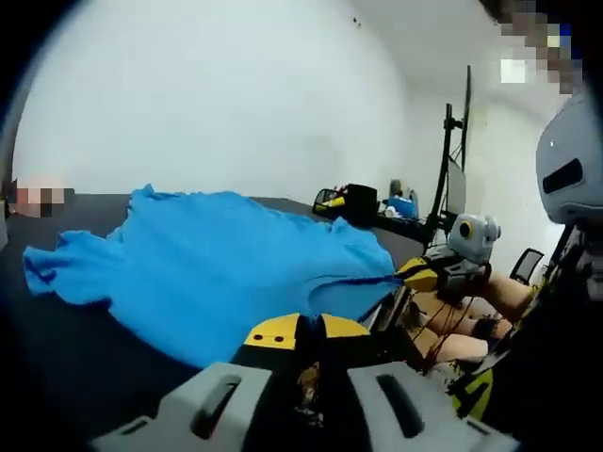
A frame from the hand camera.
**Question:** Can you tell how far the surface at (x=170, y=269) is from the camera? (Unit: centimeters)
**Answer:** Approx. 17 centimeters.

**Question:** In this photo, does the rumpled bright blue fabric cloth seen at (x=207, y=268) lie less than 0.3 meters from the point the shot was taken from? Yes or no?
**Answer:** Yes.

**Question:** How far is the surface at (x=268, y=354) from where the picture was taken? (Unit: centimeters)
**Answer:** Approx. 7 centimeters.

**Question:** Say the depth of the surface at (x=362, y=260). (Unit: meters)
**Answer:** Approx. 0.33 meters.

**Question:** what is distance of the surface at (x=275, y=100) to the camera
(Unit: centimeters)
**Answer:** Approx. 77 centimeters.

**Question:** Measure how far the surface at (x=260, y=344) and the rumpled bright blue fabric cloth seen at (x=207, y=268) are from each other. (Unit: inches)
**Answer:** Approx. 6 inches.

